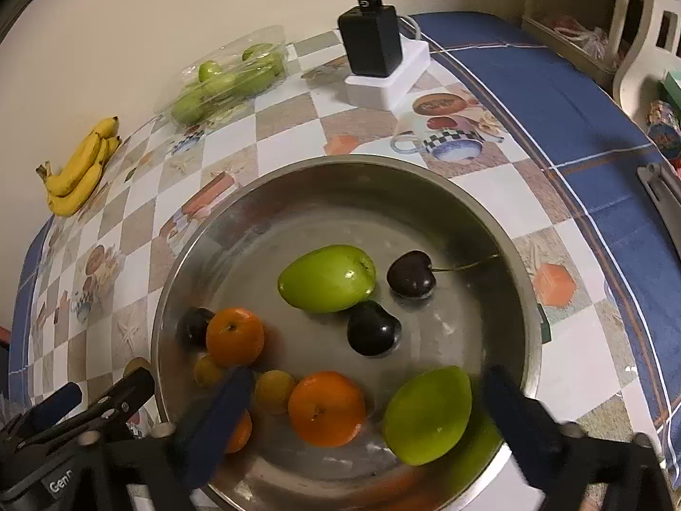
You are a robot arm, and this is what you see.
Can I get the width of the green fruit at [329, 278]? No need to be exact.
roughly 35 mm
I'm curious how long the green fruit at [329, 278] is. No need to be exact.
roughly 55 mm
